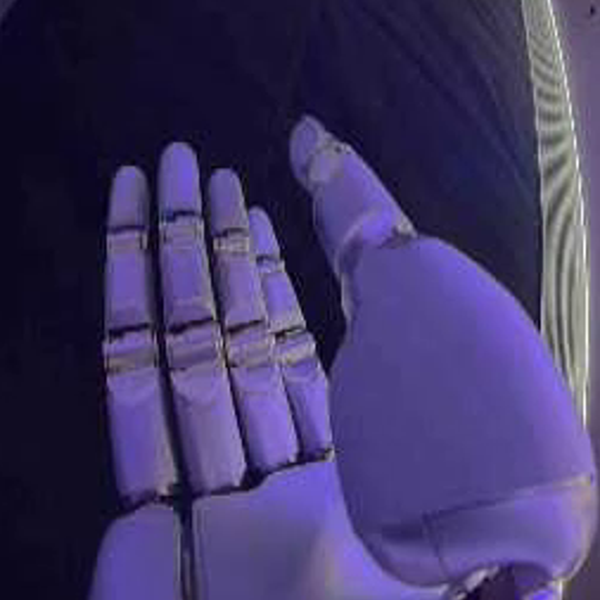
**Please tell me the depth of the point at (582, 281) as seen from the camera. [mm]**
1070

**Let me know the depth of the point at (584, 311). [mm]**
1046

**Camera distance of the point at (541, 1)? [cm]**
142.2

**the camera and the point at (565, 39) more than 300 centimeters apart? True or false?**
false

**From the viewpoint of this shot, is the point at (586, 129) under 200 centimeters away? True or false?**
true

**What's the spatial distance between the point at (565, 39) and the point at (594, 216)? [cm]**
106.2

